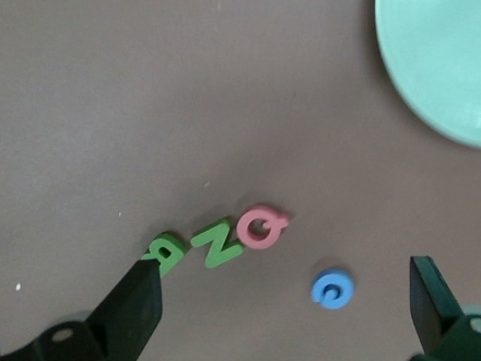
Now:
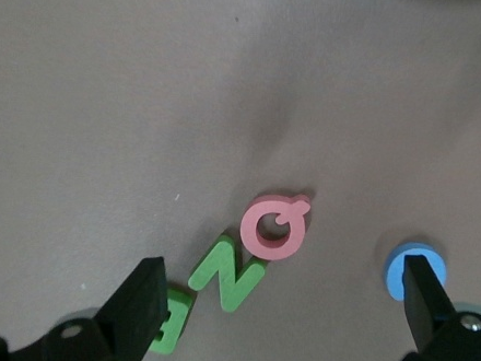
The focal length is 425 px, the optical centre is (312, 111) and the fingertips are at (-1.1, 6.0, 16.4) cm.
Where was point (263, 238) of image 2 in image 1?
[249, 231]
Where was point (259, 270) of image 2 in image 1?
[238, 250]
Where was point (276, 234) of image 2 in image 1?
[258, 231]
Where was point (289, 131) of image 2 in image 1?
[294, 173]
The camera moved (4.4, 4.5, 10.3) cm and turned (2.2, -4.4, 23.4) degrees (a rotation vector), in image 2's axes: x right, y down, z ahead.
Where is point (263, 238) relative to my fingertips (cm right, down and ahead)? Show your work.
Match in image 1: (249, 231)
Lens distortion: small
With the camera's turn undone = (249, 231) rotated by (-2.2, 4.4, -23.4) degrees = (337, 257)
Shift in x = 337 − 263 = 74 px
Pixels from centre = 337 − 312 = 25 px
Depth = (focal length × move right − pixels from centre × move ahead) / shift = (425 × 4.4 − 25 × 10.3) / 74 = (1870 − 257.5) / 74 = 1612.5 / 74 = 21.8 cm
Right of the camera = (x − centre x) × depth / focal length = (263 − 312) × 21.8 / 425 = -2.5 cm
Down from the camera = (y − centre y) × depth / focal length = (238 − 111) × 21.8 / 425 = 6.5 cm
From the fingertips = (right, down, depth) − fingertips = (-2.5, 6.5, 21.8) − (-1.1, 6.0, 16.4) = (-1.4, 0.5, 5.4) cm
Between the fingers? no
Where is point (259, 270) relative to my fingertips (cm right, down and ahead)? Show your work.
Match in image 1: (238, 250)
Lens distortion: small
With the camera's turn undone = (238, 250) rotated by (-2.2, 4.4, -23.4) degrees = (334, 279)
Shift in x = 334 − 259 = 75 px
Pixels from centre = 334 − 312 = 22 px
Depth = (focal length × move right − pixels from centre × move ahead) / shift = (425 × 4.4 − 22 × 10.3) / 75 = (1870 − 226.6) / 75 = 1643.4 / 75 = 21.9 cm
Right of the camera = (x − centre x) × depth / focal length = (259 − 312) × 21.9 / 425 = -2.7 cm
Down from the camera = (y − centre y) × depth / focal length = (270 − 111) × 21.9 / 425 = 8.2 cm
From the fingertips = (right, down, depth) − fingertips = (-2.7, 8.2, 21.9) − (-1.1, 6.0, 16.4) = (-1.6, 2.2, 5.5) cm
Between the fingers? no
